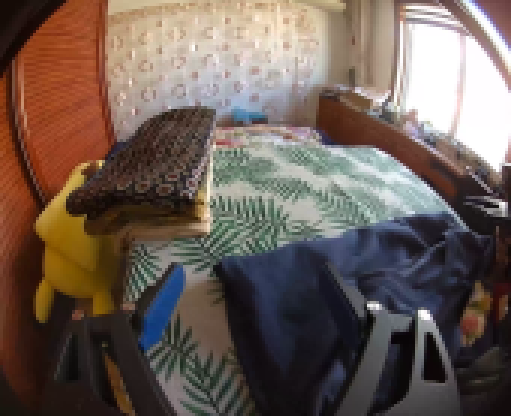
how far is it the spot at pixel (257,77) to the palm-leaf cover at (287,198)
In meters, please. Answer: 1.902m.
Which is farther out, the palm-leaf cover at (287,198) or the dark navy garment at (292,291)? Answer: The palm-leaf cover.
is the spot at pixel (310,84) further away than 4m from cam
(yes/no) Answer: No.
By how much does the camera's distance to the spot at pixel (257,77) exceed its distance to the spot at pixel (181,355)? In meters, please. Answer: 1.502m.
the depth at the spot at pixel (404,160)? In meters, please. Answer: 1.108m.
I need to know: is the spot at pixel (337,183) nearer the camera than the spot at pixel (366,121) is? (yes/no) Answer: Yes.
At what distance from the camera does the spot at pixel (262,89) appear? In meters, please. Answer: 1.727m.
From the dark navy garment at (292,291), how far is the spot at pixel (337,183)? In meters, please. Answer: 0.243m.
